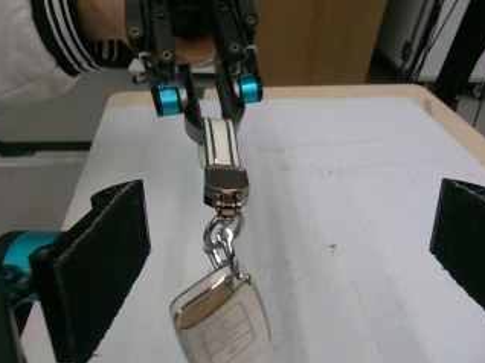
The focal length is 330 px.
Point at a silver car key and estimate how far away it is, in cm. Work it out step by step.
Position in the image: (217, 313)
Endpoints: (176, 334), (262, 305)
Apparent size = √((262 − 176)² + (334 − 305)²) = 91 px
Actual size ≈ 3.4 cm
Distance = focal length × actual size / apparent size = 330 × 3.4 / 91 = 12.3 cm
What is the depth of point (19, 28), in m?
0.271
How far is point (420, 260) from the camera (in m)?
0.312
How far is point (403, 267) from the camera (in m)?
0.305
